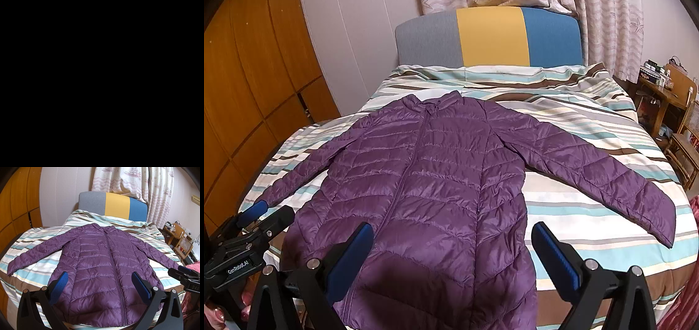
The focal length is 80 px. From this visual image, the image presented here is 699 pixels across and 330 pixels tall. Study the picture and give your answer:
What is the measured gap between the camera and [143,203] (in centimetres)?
100.3

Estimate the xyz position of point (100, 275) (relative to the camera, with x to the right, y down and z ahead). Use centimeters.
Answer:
(0.2, 8.1, 25.2)

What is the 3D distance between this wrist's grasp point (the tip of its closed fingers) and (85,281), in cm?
12.2

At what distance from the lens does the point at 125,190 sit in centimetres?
89.2

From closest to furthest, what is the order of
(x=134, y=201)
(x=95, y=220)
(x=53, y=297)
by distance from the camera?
(x=53, y=297) → (x=95, y=220) → (x=134, y=201)

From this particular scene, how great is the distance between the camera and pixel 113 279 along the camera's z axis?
0.24 meters

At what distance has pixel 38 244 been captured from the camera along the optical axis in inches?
14.89

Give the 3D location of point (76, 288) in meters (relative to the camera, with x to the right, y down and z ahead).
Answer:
(-0.071, 0.114, 0.207)

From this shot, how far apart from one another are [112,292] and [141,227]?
3.675 feet

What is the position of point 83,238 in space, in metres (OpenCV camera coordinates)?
(-0.095, -0.067, 0.422)

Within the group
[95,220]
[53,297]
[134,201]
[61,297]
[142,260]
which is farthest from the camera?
[134,201]

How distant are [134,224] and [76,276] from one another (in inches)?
43.56

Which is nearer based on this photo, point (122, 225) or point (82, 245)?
point (82, 245)

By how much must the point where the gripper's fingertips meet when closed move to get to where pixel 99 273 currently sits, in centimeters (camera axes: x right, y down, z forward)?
(-0.1, 4.2, 12.6)

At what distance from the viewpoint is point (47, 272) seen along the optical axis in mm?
252

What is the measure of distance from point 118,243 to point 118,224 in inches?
25.19

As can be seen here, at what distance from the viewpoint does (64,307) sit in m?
0.16

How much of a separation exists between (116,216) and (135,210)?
352 mm

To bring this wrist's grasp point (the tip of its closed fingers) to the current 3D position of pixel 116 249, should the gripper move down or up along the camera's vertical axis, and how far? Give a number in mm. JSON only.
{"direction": "up", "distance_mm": 43}

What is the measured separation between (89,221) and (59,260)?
0.59m

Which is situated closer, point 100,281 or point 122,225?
point 100,281

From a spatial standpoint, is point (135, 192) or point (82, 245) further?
point (135, 192)

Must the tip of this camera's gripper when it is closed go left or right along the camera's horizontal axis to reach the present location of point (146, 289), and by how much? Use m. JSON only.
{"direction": "right", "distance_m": 0.050}

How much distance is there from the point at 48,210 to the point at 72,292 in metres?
1.68

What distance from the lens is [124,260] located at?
33.5cm

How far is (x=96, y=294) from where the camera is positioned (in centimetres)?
19.5

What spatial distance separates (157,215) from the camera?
1106 mm
